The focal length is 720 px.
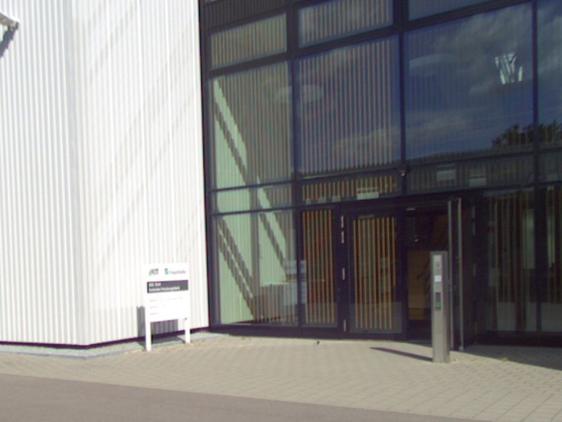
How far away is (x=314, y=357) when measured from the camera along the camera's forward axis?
11.6 meters

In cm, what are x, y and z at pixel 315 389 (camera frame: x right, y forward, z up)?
(39, 850, -203)

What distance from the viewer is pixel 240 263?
16655 mm

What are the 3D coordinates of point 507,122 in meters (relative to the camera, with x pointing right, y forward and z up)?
(3.47, 12.67, 1.31)

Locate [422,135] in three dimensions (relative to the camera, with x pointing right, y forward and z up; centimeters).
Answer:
(235, 1341, 121)

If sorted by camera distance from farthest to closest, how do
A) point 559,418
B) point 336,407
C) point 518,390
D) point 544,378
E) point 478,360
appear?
point 478,360
point 544,378
point 518,390
point 336,407
point 559,418

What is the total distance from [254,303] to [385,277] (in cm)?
439

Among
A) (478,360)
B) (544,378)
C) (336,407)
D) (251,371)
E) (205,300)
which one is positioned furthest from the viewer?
(205,300)

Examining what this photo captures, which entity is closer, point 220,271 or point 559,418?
point 559,418

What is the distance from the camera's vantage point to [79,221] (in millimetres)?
12182

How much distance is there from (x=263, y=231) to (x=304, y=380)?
28.5ft

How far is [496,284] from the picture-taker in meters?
13.5

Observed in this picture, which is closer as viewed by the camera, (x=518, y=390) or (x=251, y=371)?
(x=518, y=390)

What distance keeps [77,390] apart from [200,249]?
22.1 ft

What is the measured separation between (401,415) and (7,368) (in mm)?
6579

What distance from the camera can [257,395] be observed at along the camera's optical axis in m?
8.21

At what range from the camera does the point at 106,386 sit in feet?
29.4

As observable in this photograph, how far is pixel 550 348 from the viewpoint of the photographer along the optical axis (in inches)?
483

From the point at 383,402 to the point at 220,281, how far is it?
8667 millimetres

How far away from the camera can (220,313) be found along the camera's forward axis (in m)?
15.6

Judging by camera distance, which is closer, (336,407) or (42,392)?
(336,407)

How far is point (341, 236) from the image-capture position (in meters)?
14.1

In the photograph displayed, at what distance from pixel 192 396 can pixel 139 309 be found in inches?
214
